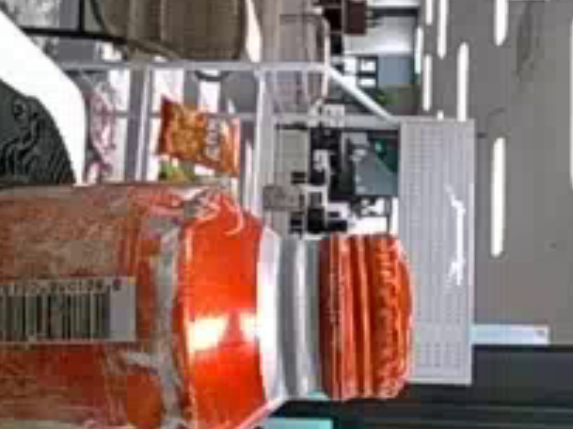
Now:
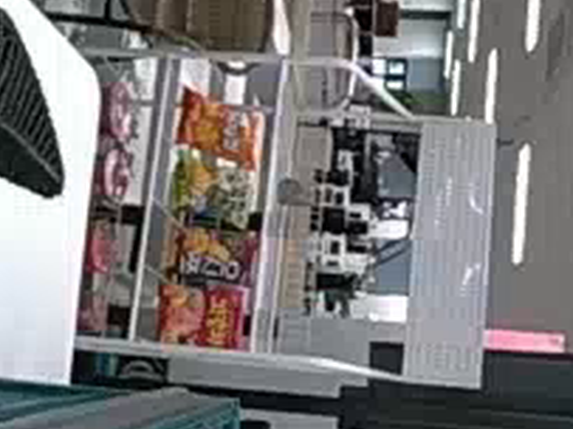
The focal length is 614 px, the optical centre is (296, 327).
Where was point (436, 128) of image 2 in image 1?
[413, 128]
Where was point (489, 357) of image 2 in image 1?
[478, 352]
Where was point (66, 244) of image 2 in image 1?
hidden
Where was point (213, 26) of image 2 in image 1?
[187, 36]
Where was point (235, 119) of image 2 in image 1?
[215, 128]
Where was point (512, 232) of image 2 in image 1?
[490, 224]
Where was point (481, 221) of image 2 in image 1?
[463, 219]
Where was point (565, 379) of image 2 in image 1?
[554, 371]
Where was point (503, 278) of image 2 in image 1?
[485, 270]
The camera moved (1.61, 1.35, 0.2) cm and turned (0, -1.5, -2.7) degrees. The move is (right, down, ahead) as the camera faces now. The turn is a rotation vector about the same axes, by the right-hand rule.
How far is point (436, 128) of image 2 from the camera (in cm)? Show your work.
Match in image 1: (413, 128)
Lens distortion: small
Without the rotation = (413, 128) rotated by (0, 1.5, 2.7) degrees = (439, 133)
Shift in y = 133 − 128 = 5 px, too small to triangulate
Depth ≈ 159.4 cm
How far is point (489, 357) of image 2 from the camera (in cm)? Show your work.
Match in image 1: (478, 352)
Lens distortion: small
Without the rotation = (478, 352) rotated by (0, 1.5, 2.7) degrees = (494, 361)
Shift in x = 494 − 489 = 5 px, too small to triangulate
Depth ≈ 161.6 cm
